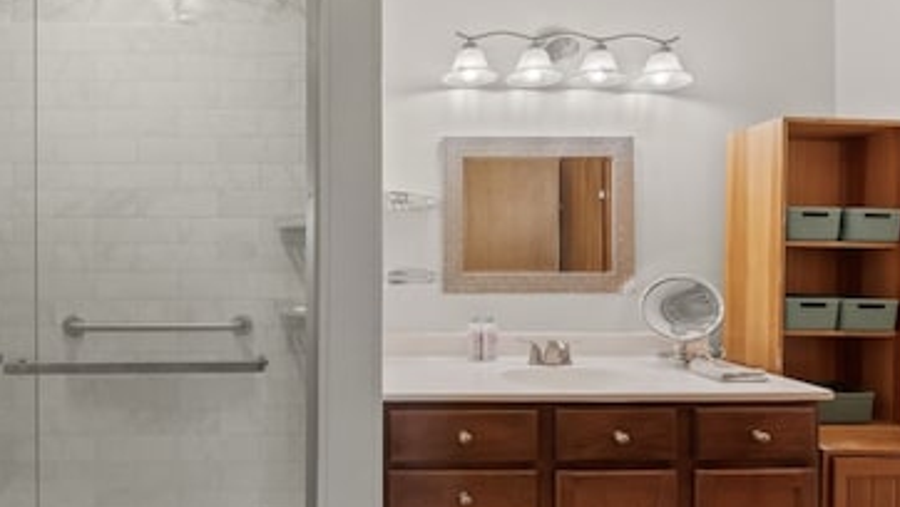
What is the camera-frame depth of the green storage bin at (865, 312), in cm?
237.5
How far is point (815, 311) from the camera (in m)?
2.377
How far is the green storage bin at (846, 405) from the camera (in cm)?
242.4
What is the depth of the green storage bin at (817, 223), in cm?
234.8
